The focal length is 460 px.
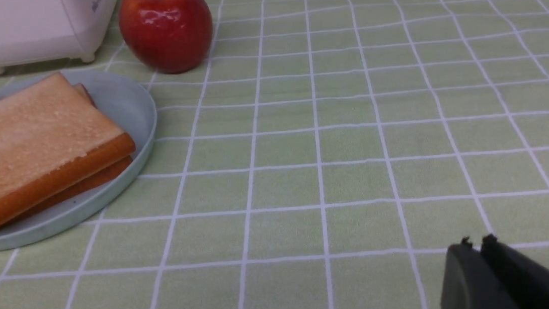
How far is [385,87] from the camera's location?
0.371 m

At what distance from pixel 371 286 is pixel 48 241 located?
0.201 meters

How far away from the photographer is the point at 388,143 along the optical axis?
12.58 inches

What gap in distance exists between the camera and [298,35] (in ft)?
1.495

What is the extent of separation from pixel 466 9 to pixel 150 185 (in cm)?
35.1

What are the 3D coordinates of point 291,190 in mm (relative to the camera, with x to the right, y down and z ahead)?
(11, 24, 297)

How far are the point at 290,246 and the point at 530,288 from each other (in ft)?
0.606

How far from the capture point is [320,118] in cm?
35.1

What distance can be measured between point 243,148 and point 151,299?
0.127 m

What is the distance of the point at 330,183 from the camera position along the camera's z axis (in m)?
0.297

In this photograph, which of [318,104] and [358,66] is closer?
[318,104]

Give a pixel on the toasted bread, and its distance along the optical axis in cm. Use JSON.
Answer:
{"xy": [30, 144], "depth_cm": 31.3}

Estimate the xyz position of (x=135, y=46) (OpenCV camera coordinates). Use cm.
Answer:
(-11.9, -9.2, 40.2)

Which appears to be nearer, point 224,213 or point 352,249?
point 352,249

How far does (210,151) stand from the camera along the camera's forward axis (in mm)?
338

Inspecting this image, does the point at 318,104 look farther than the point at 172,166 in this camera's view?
Yes

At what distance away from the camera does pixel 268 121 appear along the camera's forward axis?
357 mm

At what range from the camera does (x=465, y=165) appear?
29.3cm
